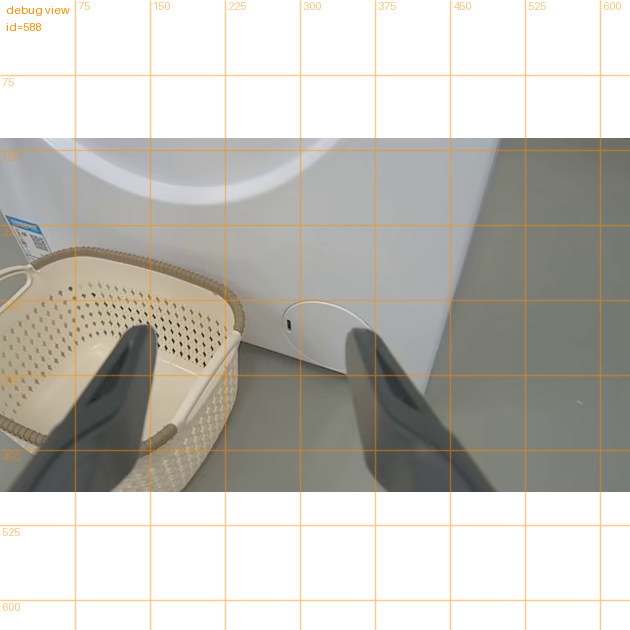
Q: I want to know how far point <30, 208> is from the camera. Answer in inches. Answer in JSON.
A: {"result_in": 21.6}
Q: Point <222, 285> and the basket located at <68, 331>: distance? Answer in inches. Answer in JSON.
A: {"result_in": 8.9}
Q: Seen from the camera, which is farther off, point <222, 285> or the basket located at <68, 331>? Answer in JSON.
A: {"result": "basket located at <68, 331>"}
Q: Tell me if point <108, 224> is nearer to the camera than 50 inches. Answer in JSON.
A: {"result": true}
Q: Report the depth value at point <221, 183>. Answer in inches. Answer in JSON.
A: {"result_in": 17.1}
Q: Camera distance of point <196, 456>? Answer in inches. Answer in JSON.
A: {"result_in": 17.1}
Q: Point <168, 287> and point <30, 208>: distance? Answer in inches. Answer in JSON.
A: {"result_in": 8.5}
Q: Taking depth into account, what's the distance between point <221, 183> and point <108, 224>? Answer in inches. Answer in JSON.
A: {"result_in": 6.6}
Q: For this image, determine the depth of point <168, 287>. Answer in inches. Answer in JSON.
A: {"result_in": 20.7}
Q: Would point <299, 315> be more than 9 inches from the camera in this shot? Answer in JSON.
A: {"result": true}
